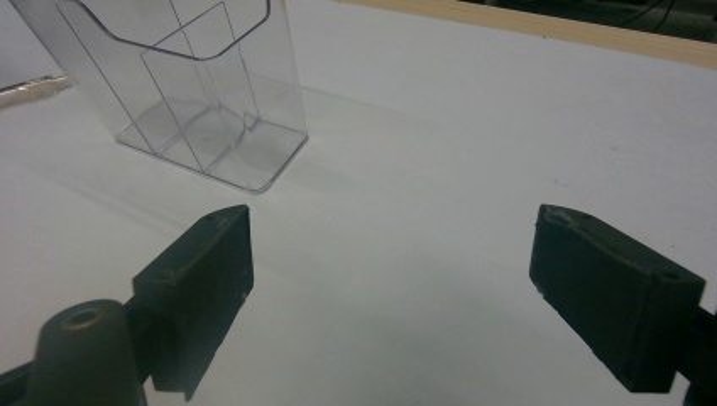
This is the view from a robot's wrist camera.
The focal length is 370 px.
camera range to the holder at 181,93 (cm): 17.0
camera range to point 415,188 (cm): 21.4
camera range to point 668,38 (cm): 34.9
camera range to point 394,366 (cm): 15.4
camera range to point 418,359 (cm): 15.5
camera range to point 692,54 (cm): 33.0
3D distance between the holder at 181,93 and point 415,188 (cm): 13.0
